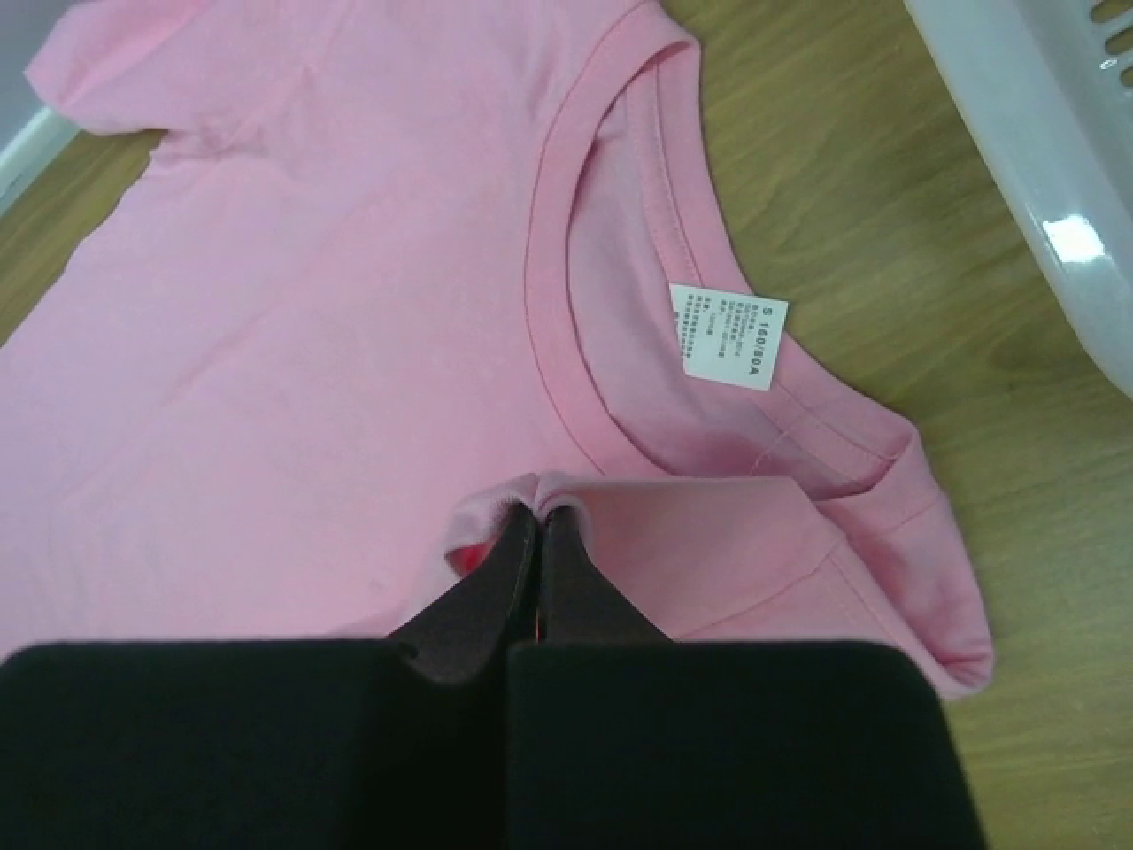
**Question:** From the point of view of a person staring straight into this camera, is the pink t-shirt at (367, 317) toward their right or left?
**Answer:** right

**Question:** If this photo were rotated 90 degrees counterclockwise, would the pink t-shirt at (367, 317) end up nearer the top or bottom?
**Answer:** bottom

